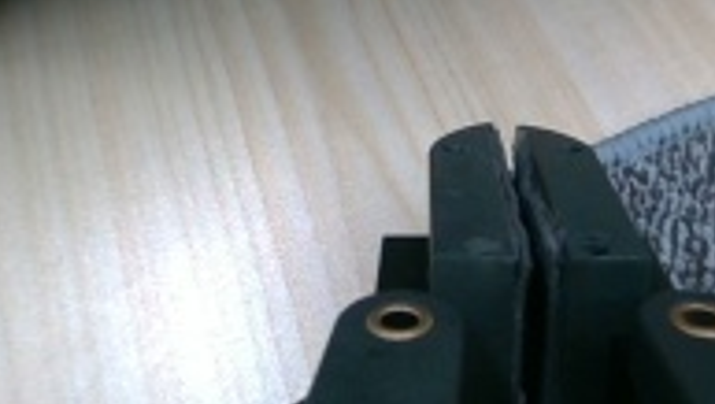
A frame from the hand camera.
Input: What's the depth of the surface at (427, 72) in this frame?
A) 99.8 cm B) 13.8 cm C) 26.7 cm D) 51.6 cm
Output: B) 13.8 cm
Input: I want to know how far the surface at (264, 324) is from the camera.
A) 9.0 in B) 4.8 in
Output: B) 4.8 in
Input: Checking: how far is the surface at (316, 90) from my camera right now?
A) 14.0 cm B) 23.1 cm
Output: A) 14.0 cm
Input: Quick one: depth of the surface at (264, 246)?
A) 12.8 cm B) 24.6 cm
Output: A) 12.8 cm
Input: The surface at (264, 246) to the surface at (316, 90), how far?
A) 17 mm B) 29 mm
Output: B) 29 mm
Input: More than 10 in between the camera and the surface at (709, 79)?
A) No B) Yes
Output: A) No
